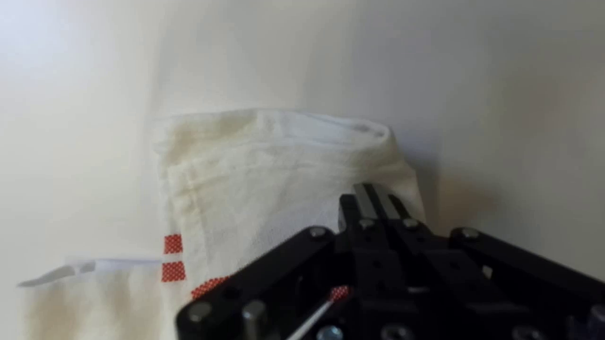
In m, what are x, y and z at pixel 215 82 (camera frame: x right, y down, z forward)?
(-0.048, -0.049, 0.191)

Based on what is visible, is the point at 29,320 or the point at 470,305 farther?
the point at 29,320

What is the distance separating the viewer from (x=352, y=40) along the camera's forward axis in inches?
7.43

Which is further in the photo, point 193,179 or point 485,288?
point 193,179

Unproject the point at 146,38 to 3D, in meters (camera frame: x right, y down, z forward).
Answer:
(-0.086, -0.073, 0.190)

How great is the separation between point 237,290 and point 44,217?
16.5 centimetres

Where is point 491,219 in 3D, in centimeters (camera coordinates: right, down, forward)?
(10.5, 2.7, 19.2)

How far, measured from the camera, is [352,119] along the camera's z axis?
180 mm

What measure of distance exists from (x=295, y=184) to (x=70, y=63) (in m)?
0.14

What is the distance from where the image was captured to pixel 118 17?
0.19 m

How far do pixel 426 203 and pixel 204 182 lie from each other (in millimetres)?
123

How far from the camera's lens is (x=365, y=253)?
4.06 inches

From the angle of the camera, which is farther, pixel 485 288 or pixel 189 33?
pixel 189 33

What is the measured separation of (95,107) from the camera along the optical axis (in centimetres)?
19.3

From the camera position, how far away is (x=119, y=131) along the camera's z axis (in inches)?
7.61

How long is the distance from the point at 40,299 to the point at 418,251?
0.651ft

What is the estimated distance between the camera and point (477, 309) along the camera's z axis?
8.0cm

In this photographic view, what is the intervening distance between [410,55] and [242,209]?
0.12 meters

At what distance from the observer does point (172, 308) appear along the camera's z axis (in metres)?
0.19

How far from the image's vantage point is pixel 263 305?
0.290 ft

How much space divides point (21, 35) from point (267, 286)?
0.20 metres
